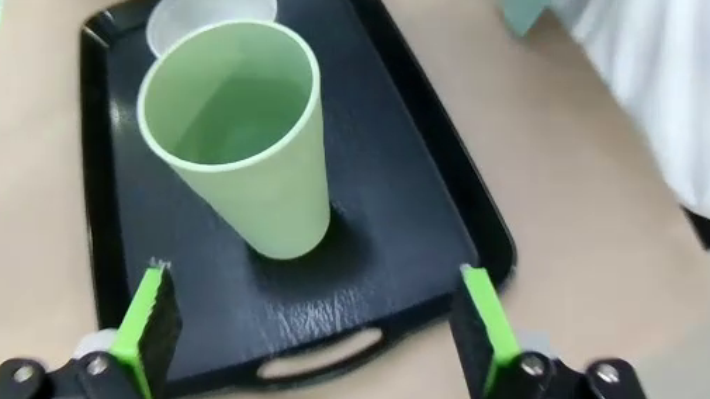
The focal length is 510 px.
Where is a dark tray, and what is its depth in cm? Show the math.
Position in the image: (416, 215)
Opposite edges: (91, 263), (425, 79)
Span in the image = √((425 − 91)² + (263 − 79)²) = 381 px
True span ≈ 29.2 cm
Depth = focal length × true span ÷ span in the image = 510 × 29.2 ÷ 381 = 39.1 cm
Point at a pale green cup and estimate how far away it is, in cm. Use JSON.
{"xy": [228, 106], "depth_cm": 29.7}
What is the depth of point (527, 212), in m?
0.35
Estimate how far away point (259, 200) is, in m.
0.25
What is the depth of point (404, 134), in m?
0.40
